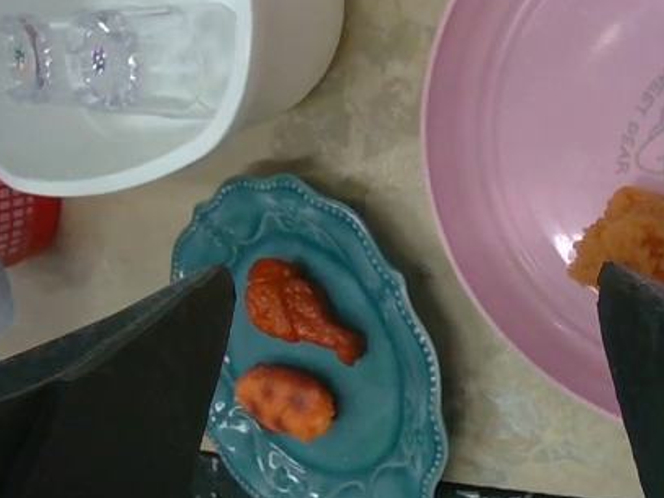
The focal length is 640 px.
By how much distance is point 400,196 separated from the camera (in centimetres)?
30.0

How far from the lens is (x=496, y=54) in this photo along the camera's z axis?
24.5 cm

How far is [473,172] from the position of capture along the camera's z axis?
0.26 metres

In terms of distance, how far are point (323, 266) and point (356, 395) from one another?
0.07 m

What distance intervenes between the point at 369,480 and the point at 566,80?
0.745 feet

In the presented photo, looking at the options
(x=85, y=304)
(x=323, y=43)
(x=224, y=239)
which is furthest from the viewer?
(x=85, y=304)

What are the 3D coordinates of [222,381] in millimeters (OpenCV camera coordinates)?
(-66, 81, 413)

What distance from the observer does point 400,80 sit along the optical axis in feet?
0.93

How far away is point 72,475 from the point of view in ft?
0.29

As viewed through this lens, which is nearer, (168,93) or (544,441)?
(544,441)

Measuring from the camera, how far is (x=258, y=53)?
23.5cm

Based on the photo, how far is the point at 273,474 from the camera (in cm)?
39.2

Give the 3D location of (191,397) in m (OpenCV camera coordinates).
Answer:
(-0.027, 0.029, 0.132)

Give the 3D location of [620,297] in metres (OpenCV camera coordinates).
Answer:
(0.059, 0.010, 0.127)

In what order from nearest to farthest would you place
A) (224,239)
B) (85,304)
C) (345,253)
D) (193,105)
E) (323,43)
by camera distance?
(323,43)
(345,253)
(193,105)
(224,239)
(85,304)

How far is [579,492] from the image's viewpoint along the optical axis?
271mm

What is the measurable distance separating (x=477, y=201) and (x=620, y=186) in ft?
0.19

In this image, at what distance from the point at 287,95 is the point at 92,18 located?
109mm

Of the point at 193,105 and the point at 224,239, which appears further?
the point at 224,239

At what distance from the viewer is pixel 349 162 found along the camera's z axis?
0.32 m

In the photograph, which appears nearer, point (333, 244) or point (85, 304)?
point (333, 244)

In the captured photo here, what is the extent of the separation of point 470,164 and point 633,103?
2.72 inches
